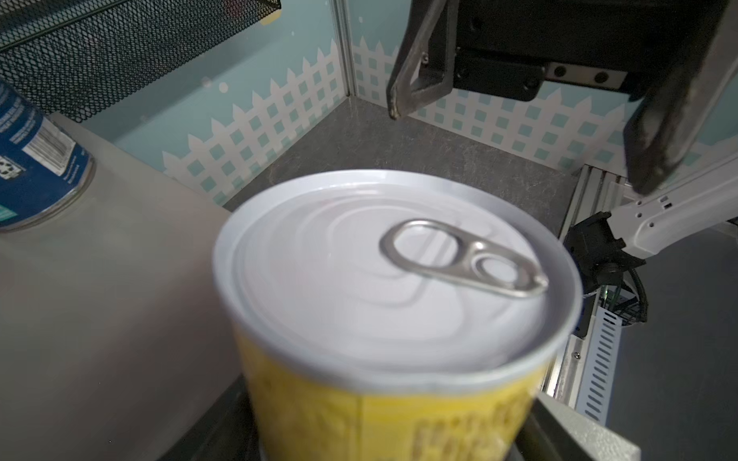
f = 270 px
- Is the spot at pixel [603, 417] set back farther from the camera than the spot at pixel [675, 119]?
- Yes
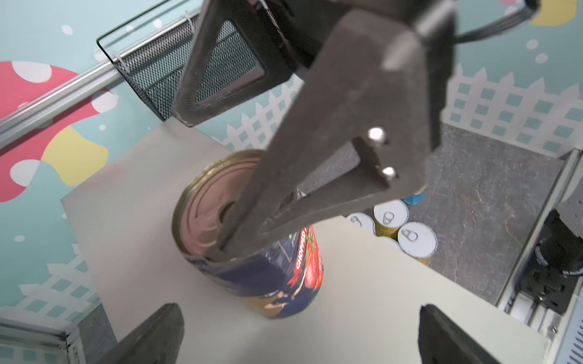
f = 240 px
- Is the spot at pixel [255, 357] set back farther from the camera than the spot at pixel [63, 104]?
- No
